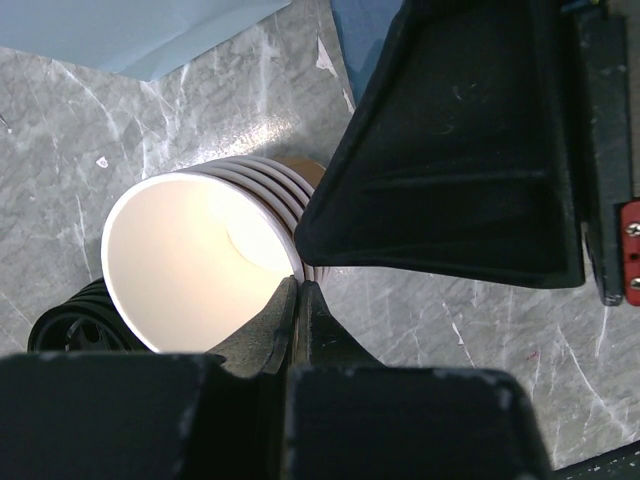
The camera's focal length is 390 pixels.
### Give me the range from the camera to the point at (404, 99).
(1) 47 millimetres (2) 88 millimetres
2

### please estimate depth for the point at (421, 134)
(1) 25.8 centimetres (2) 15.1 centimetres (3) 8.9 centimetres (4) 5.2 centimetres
3

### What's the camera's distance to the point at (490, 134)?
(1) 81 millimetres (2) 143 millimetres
1

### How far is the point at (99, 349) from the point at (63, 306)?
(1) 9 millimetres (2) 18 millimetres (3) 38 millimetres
3

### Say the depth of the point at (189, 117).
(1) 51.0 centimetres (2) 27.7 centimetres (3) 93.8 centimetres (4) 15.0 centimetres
2

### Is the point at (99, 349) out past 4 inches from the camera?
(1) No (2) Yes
2

